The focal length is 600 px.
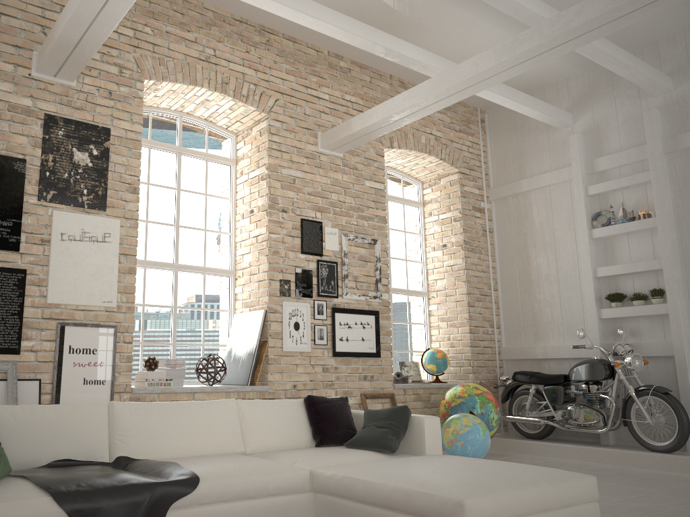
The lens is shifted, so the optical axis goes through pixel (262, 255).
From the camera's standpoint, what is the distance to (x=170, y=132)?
6612 mm

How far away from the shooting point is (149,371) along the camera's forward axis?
5.48 metres

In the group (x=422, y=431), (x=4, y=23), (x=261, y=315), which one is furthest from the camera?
(x=261, y=315)

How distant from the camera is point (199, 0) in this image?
6.25m

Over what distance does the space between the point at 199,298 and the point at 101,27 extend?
3.00m

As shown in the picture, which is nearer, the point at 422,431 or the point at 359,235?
the point at 422,431

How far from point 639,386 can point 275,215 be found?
14.1ft

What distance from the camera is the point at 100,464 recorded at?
3.57 meters

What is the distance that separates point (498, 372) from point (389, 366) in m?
2.02

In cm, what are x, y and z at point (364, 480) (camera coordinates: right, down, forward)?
(55, 120, 320)

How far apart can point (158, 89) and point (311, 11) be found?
170cm

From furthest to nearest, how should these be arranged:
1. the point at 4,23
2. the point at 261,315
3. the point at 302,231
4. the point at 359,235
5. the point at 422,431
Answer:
the point at 359,235 → the point at 302,231 → the point at 261,315 → the point at 4,23 → the point at 422,431

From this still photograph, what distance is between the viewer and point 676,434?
595 centimetres

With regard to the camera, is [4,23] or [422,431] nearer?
[422,431]

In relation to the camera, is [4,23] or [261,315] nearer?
[4,23]

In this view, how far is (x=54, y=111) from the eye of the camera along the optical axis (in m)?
5.19

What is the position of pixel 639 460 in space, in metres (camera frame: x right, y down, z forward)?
(3.86, 2.10, 6.15)

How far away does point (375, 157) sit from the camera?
7.37 meters

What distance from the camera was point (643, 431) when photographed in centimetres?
665

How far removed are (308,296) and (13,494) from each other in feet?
13.5

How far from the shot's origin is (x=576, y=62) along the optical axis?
7.50 metres

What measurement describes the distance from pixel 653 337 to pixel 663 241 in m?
1.08

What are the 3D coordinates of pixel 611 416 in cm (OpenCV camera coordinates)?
(377, 174, 648)
